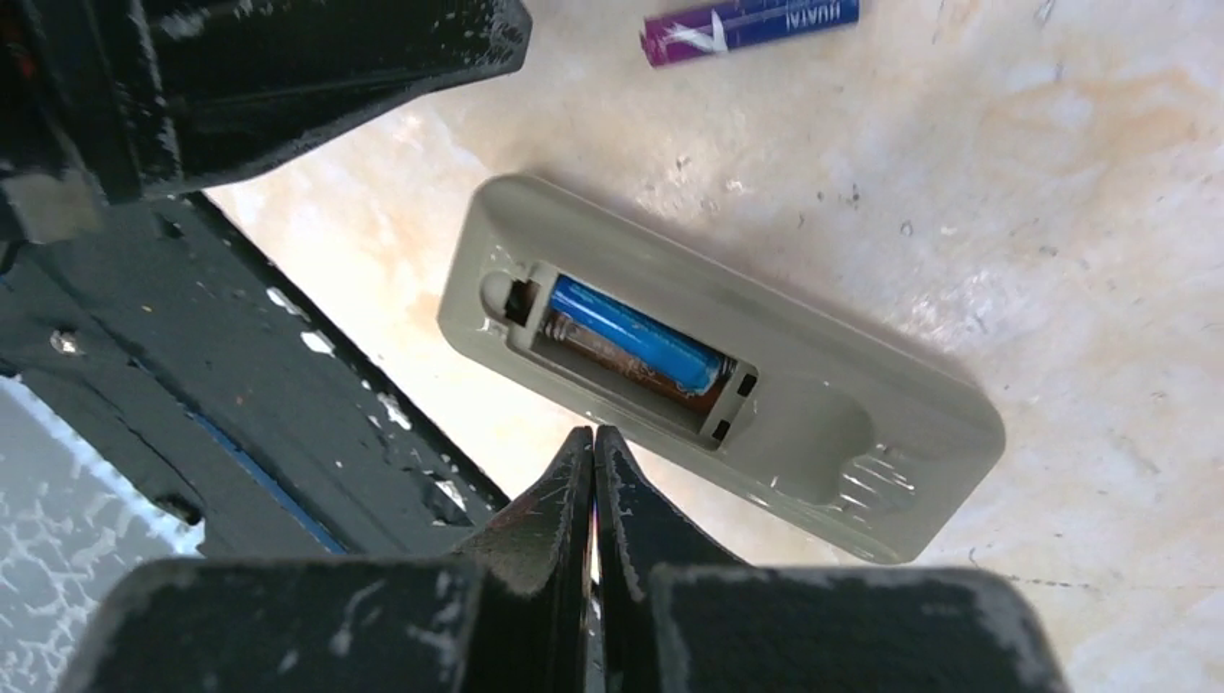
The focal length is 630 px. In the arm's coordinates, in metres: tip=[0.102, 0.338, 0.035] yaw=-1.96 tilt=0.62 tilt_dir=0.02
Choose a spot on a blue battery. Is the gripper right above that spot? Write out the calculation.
Blue battery: at (651, 342)
Spot straight below the gripper: (621, 400)
Error right in the picture ≈ 0.012 m
Error up in the picture ≈ 0.023 m
Picture right, in the arm's axes = (cos(yaw), sin(yaw)) = (cos(-1.96), sin(-1.96)) = (-0.379, -0.925)
Picture up, in the arm's axes = (-sin(yaw), cos(yaw)) = (0.925, -0.379)
Move = error right × picture right + error up × picture up = 0.012 × (-0.379, -0.925) + 0.023 × (0.925, -0.379) = (0.017, -0.020) m
Target = tip + move = (0.102, 0.338) + (0.017, -0.020) = (0.119, 0.318) m
Distance to move = √(0.017² + (-0.020)²) = 0.026 m
Lined up (within 0.02 m)? 0.026 ≥ 0.02, so no
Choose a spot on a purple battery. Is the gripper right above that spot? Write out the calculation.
Purple battery: at (712, 29)
Spot straight below the gripper: (621, 400)
Error right in the picture ≈ 0.021 m
Error up in the picture ≈ 0.089 m
Picture right, in the arm's axes = (cos(yaw), sin(yaw)) = (cos(-1.96), sin(-1.96)) = (-0.379, -0.925)
Picture up, in the arm's axes = (-sin(yaw), cos(yaw)) = (0.925, -0.379)
Move = error right × picture right + error up × picture up = 0.021 × (-0.379, -0.925) + 0.089 × (0.925, -0.379) = (0.074, -0.053) m
Target = tip + move = (0.102, 0.338) + (0.074, -0.053) = (0.176, 0.285) m
Distance to move = √(0.074² + (-0.053)²) = 0.091 m
Lined up (within 0.02 m)? 0.091 ≥ 0.02, so no
